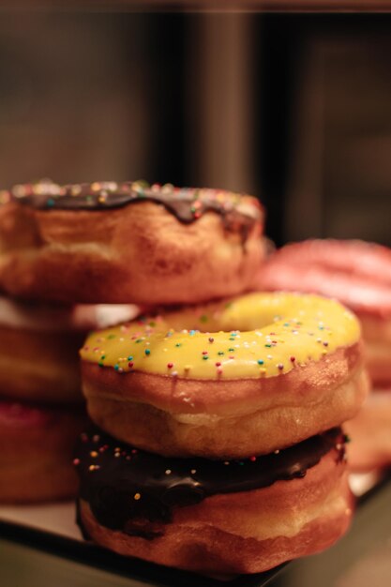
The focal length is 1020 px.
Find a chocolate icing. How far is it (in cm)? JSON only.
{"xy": [178, 481], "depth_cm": 31.5}
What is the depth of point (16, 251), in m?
0.378
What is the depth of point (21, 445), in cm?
38.0
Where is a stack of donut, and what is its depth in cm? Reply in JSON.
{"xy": [221, 431], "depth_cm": 31.3}
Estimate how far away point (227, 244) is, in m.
0.373
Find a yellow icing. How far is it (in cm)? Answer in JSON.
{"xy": [227, 338], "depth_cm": 32.5}
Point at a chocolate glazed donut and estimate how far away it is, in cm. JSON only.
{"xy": [213, 504], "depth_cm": 31.4}
